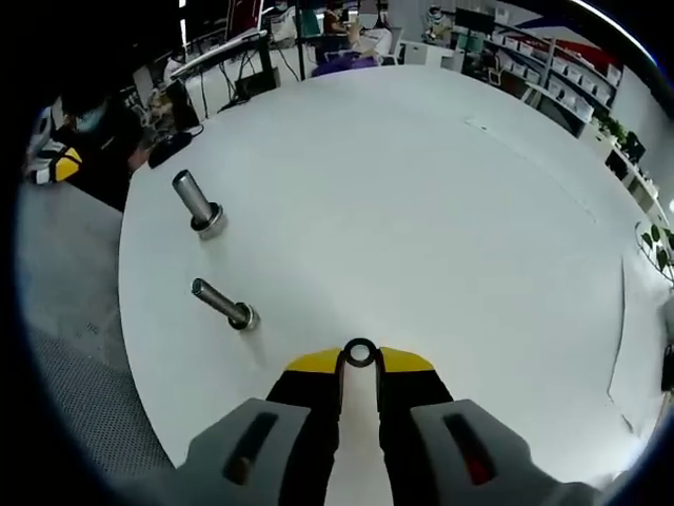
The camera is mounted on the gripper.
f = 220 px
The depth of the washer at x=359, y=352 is 13 cm.
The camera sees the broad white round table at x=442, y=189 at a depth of 21 cm.
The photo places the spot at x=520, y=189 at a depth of 22 cm.
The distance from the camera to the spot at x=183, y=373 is 12 cm.
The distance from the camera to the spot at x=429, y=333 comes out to 14 cm.
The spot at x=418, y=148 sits 26 cm from the camera.
